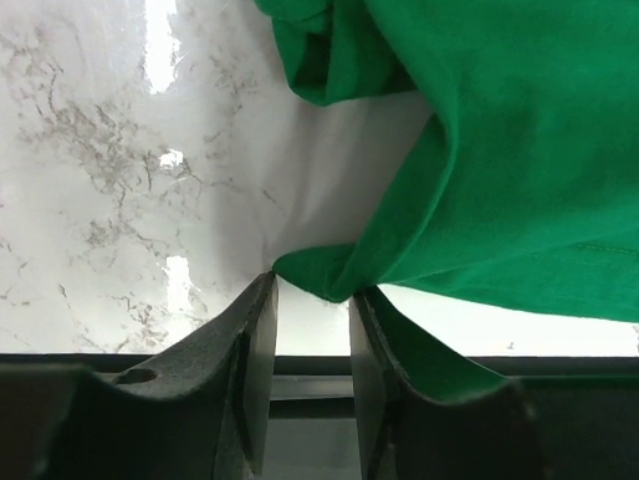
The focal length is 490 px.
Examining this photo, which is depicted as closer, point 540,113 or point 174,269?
point 540,113

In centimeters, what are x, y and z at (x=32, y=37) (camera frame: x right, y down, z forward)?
(-6.4, -4.5, 10.6)

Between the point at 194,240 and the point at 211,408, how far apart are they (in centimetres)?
8.3

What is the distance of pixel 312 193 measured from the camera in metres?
0.136

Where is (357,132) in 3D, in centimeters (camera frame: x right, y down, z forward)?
(1.0, -2.8, 12.7)

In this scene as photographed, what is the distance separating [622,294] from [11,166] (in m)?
0.186

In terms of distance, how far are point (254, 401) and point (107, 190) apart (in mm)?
69

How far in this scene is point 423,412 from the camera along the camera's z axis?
0.054 m

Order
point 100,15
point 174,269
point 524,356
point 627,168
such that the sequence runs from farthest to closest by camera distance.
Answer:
point 524,356, point 174,269, point 627,168, point 100,15

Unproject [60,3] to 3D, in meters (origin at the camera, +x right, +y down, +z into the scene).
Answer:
(-0.056, -0.052, 0.103)

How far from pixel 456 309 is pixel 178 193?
0.326ft

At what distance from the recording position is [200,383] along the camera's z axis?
2.76 inches

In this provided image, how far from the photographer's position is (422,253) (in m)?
0.137

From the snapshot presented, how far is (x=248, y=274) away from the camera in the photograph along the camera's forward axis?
15.0 cm

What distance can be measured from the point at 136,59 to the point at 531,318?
0.151 meters

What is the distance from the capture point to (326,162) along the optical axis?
131 mm

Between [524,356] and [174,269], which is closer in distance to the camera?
[174,269]

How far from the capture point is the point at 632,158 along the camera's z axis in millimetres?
126

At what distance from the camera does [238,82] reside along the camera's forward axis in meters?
0.117

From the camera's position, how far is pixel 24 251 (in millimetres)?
138

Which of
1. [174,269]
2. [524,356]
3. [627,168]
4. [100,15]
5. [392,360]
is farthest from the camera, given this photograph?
[524,356]

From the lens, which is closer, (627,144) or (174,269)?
(627,144)

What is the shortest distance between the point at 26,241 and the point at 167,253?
0.127 ft
